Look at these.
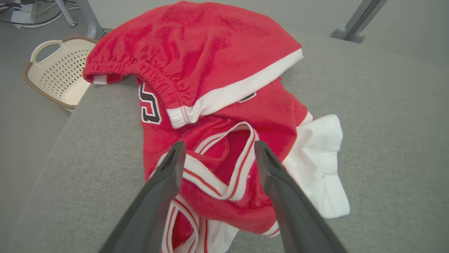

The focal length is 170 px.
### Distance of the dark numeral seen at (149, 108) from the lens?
It's about 18.8 cm away.

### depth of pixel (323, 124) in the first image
Maybe 15.9 cm.

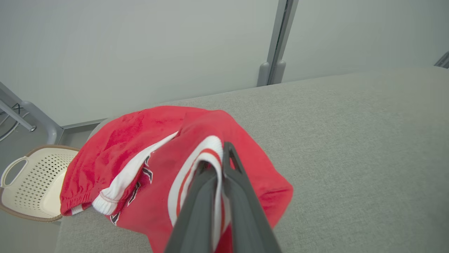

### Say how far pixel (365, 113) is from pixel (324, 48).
Around 46.4 cm, point to point.

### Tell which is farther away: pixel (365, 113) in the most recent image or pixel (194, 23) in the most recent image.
Pixel (194, 23) in the most recent image is deeper.

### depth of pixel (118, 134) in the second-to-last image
19.8 cm, roughly.

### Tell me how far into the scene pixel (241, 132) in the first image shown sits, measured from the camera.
It's 16.0 cm away.

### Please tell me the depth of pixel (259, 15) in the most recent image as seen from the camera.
Estimated at 54.4 cm.

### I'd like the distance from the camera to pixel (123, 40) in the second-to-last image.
I'd estimate 23.0 cm.

